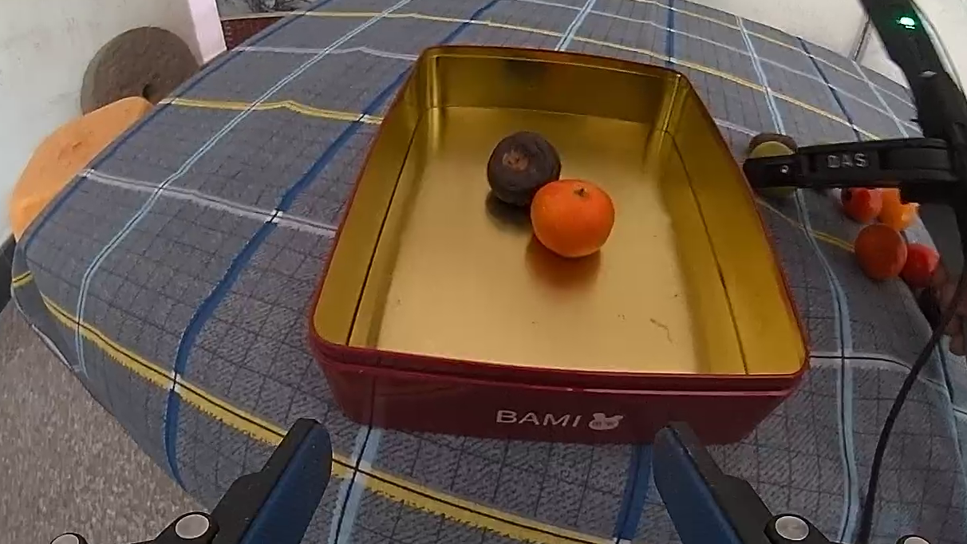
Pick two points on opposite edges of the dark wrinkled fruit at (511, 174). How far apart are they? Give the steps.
Physical size ~ 4.2 cm
Edge pixels: (491, 194), (548, 141)
Apparent size = sqrt((548 - 491)**2 + (194 - 141)**2) = 78 px
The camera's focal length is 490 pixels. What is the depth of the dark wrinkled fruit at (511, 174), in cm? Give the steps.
Depth = focal length * physical size / apparent size = 490 * 4.2 / 78 = 26.4 cm
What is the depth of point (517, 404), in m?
0.155
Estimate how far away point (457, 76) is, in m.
0.305
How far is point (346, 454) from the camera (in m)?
0.176
